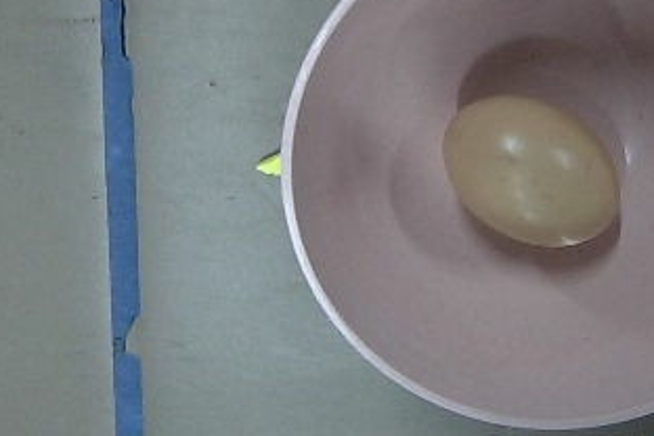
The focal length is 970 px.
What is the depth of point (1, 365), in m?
0.346
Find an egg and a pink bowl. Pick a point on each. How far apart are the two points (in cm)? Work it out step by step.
Egg: at (533, 172), depth ≈ 28.6 cm
Pink bowl: at (613, 9), depth ≈ 30.0 cm
Offset across the image ≈ 5.6 cm
Depth offset = 30.0 - 28.6 = 1.4 cm
Distance = sqrt(offset across the image^2 + depth offset^2) = sqrt(5.6^2 + 1.4^2) = 5.8 cm
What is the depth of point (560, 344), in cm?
29.4
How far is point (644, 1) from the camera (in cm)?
29.0
